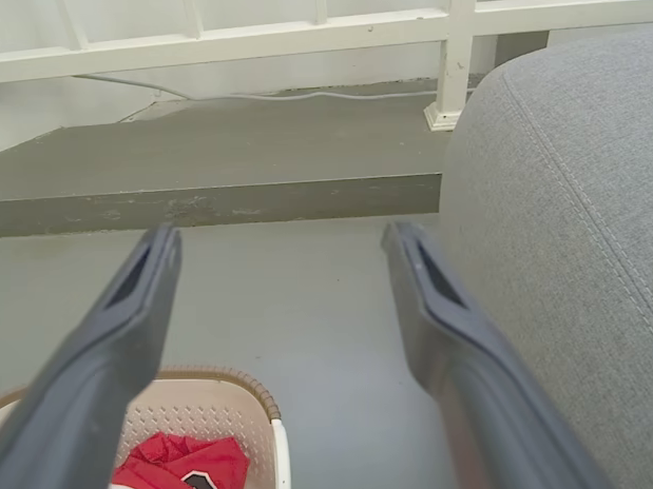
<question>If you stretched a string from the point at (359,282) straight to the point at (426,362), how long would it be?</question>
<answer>around 24.5 in</answer>
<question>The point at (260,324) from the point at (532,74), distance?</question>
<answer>around 16.5 in</answer>
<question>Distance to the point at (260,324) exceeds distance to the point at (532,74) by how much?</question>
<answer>around 9.1 in</answer>
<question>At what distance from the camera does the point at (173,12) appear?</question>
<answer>around 36.8 in</answer>
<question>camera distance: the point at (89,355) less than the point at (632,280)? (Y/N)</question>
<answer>Y</answer>
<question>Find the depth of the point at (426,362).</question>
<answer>around 3.5 in</answer>
